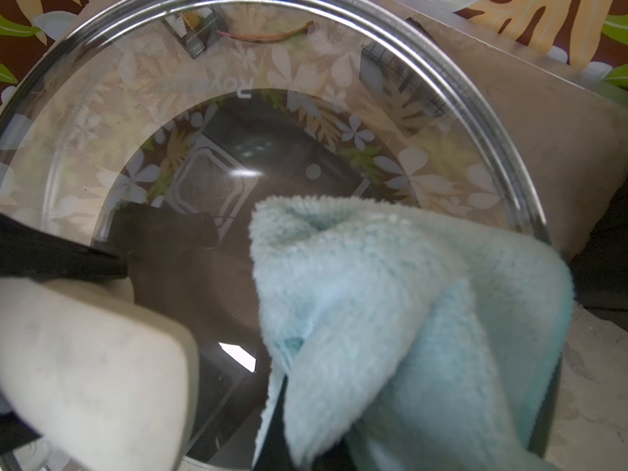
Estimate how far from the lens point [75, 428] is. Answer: I'd estimate 64 millimeters.
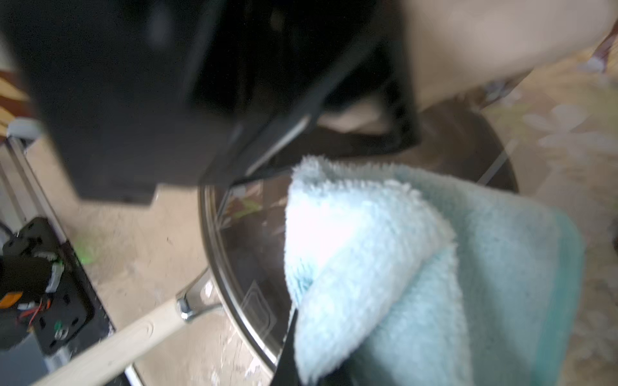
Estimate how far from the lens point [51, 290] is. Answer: I'd estimate 311 millimeters.
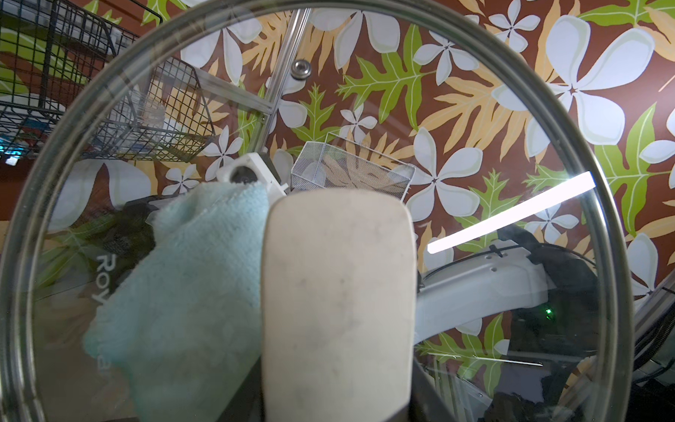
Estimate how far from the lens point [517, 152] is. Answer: I'd estimate 568 millimeters.
